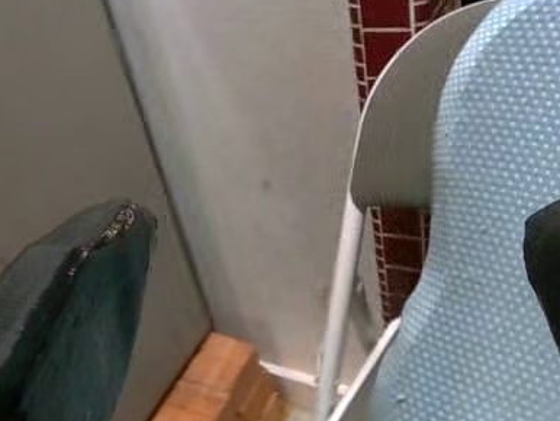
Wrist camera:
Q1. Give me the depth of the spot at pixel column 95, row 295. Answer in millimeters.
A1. approximately 76 millimeters

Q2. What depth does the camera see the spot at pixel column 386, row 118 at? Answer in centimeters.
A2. approximately 53.5 centimeters

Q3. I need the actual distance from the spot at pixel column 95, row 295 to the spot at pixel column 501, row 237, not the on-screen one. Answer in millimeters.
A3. approximately 385 millimeters

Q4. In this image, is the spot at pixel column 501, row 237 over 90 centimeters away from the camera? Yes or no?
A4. no

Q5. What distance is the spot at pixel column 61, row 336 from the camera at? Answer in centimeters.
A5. approximately 6.7 centimeters

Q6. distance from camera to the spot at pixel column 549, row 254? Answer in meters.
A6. approximately 0.094 meters

